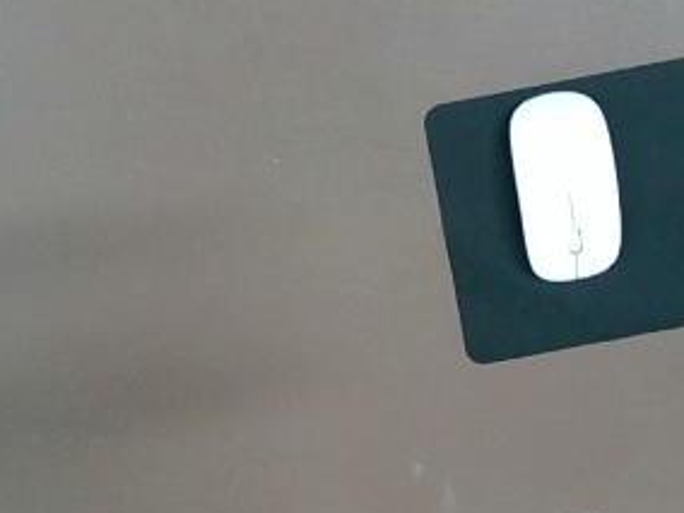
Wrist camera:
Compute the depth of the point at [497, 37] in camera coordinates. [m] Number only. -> 0.538
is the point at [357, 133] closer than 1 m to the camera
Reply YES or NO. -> YES
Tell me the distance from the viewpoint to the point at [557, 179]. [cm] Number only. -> 55.0
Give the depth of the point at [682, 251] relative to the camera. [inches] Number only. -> 22.4
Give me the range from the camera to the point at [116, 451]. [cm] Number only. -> 59.9
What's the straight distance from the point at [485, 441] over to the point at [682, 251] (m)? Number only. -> 0.170
